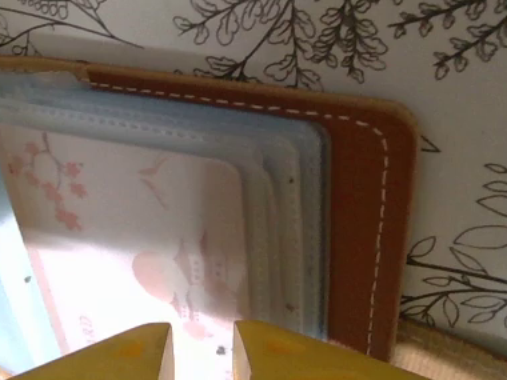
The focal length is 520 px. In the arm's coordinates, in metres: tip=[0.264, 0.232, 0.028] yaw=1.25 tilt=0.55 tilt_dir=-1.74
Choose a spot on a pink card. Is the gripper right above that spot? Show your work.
Pink card: pixel (127, 214)
Where the gripper would land: (219, 323)
Error right in the picture: about -0.018 m
Error up in the picture: about 0.020 m
Picture right, in the arm's axes = (cos(yaw), sin(yaw)) = (cos(1.25), sin(1.25)) = (0.315, 0.949)
Picture up, in the arm's axes = (-sin(yaw), cos(yaw)) = (-0.949, 0.315)
Move = error right * picture right + error up * picture up = -0.018 * (0.315, 0.949) + 0.020 * (-0.949, 0.315) = (-0.025, -0.011) m
Target = tip + move = (0.264, 0.232) + (-0.025, -0.011) = (0.239, 0.221) m
Distance to move = sqrt((-0.025)^2 + (-0.011)^2) = 0.027 m
Lined up (within 0.02 m)? 0.027 >= 0.02, so no
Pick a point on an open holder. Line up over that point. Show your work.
Open holder: pixel (370, 214)
Where the gripper would land: (219, 323)
Error right in the picture: about 0.022 m
Error up in the picture: about 0.028 m
Picture right, in the arm's axes = (cos(yaw), sin(yaw)) = (cos(1.25), sin(1.25)) = (0.315, 0.949)
Picture up, in the arm's axes = (-sin(yaw), cos(yaw)) = (-0.949, 0.315)
Move = error right * picture right + error up * picture up = 0.022 * (0.315, 0.949) + 0.028 * (-0.949, 0.315) = (-0.020, 0.030) m
Target = tip + move = (0.264, 0.232) + (-0.020, 0.030) = (0.244, 0.262) m
Distance to move = sqrt((-0.020)^2 + 0.030^2) = 0.036 m
Lined up to begin with (within 0.02 m)? 0.036 >= 0.02, so no
